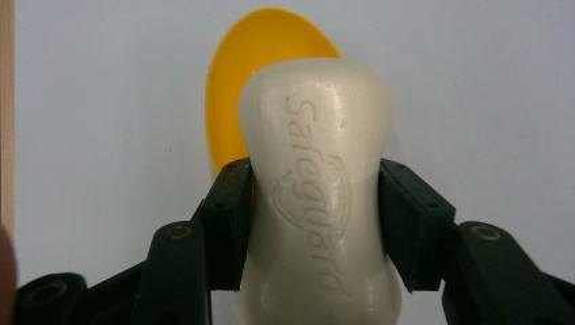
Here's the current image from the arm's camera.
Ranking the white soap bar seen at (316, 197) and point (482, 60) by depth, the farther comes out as point (482, 60).
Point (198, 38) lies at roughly 21 cm from the camera.
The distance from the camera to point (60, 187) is 18 cm.
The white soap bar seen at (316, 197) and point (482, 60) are 21 cm apart.
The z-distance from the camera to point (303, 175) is 7 cm.
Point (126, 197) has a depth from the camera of 18 cm.
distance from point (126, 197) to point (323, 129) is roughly 16 cm
